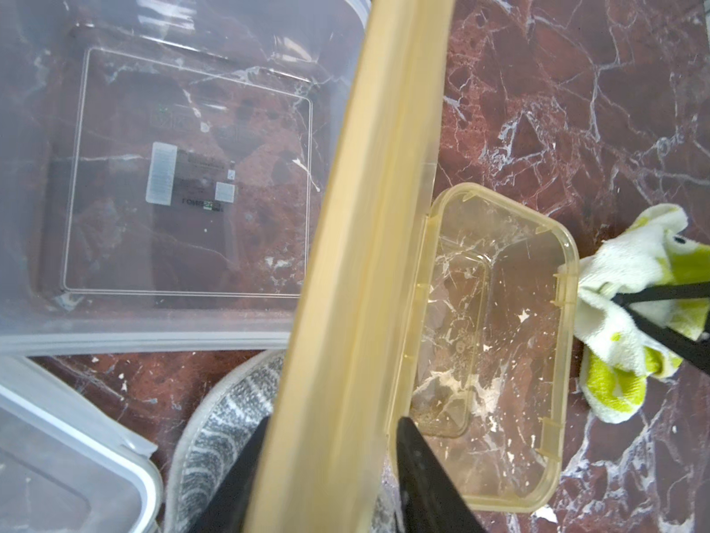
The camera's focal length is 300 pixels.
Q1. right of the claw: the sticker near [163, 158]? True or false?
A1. False

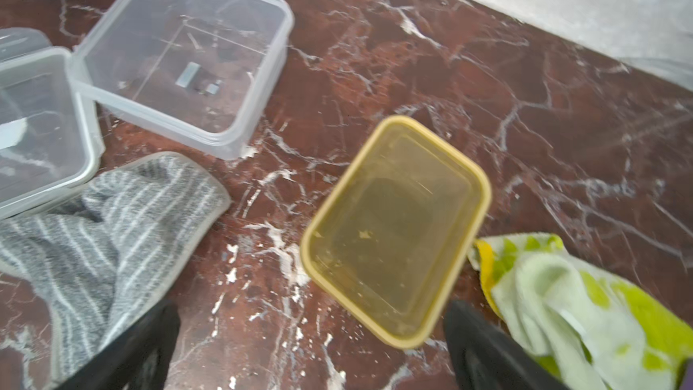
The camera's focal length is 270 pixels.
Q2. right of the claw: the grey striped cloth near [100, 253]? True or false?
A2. False

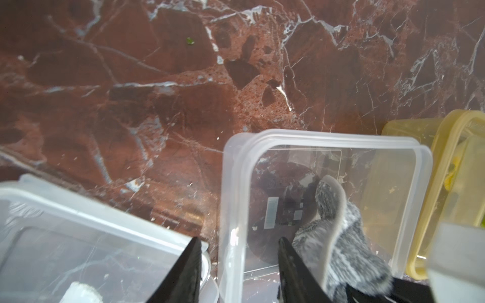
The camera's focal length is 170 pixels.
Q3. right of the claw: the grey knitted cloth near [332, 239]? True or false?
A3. True

